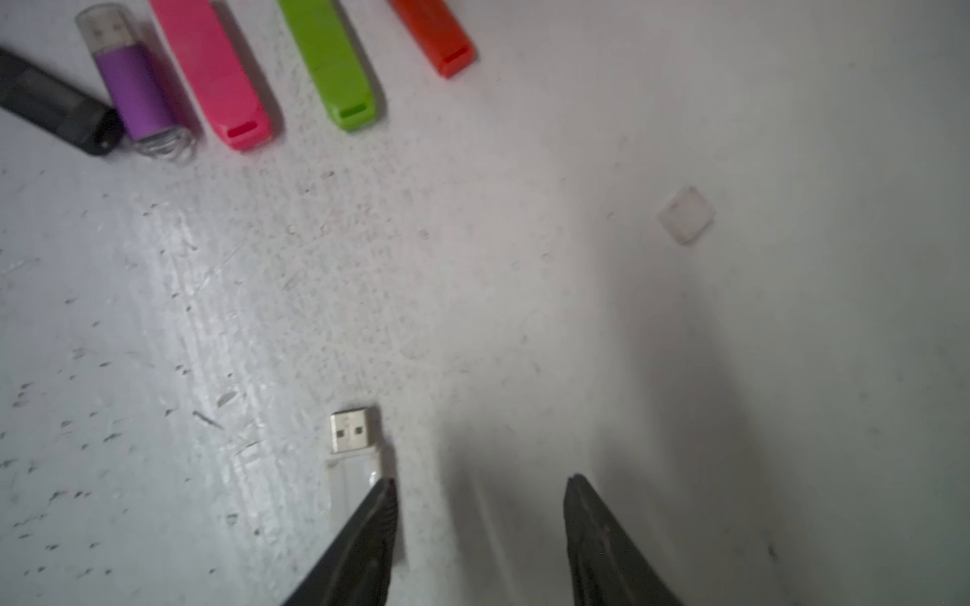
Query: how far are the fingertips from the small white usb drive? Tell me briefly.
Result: About 5.3 cm from the small white usb drive.
